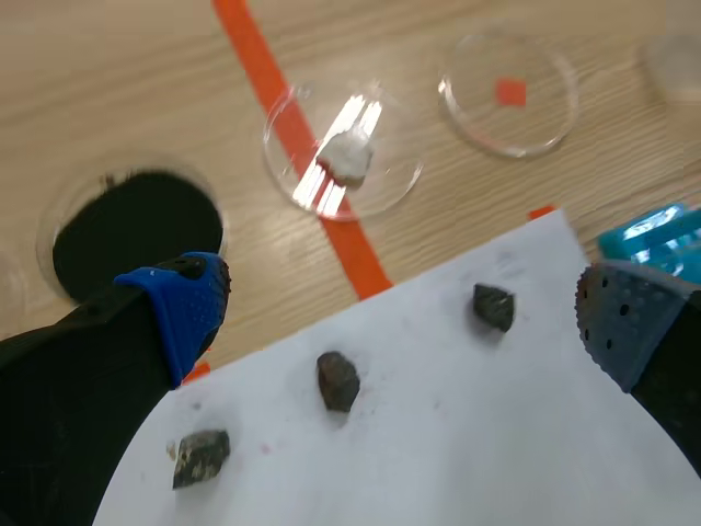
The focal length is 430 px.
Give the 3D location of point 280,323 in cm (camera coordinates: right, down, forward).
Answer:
(-3.7, 2.7, 22.0)

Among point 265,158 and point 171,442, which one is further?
point 265,158

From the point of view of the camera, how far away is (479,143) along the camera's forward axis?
0.872ft

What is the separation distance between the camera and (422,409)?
218 millimetres

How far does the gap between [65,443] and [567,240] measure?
0.260m

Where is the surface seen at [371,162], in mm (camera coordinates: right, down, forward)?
(10, -63, 252)

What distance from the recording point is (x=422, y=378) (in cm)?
22.2

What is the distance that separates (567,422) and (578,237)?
0.353 ft

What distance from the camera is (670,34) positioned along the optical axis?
0.314 m

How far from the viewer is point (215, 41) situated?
260 mm

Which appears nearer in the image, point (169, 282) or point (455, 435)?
point (169, 282)

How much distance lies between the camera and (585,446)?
224 millimetres

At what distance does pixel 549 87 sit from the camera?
11.25 inches

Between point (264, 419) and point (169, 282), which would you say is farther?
point (264, 419)

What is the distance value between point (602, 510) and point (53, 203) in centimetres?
32.2

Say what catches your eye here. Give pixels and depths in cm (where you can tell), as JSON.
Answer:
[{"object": "clear dishes", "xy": [342, 153]}, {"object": "white paper", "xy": [438, 439], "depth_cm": 21.5}, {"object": "dark stones", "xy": [337, 379], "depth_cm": 19.7}]

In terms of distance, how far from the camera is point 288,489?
19.9 centimetres

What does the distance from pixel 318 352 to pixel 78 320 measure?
0.497 feet
